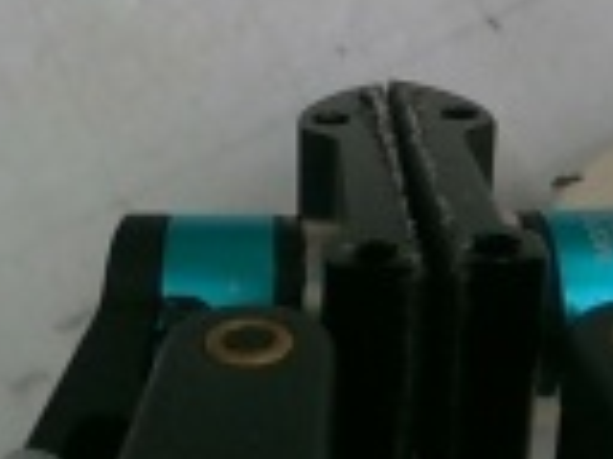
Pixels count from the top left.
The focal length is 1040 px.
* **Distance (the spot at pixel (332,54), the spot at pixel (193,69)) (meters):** 0.017
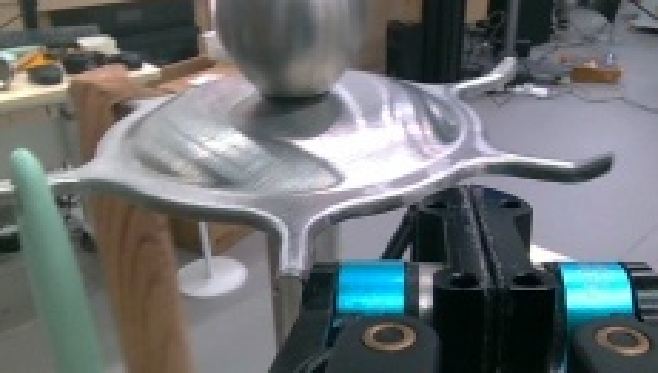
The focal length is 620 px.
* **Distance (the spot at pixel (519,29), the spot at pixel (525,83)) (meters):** 0.364
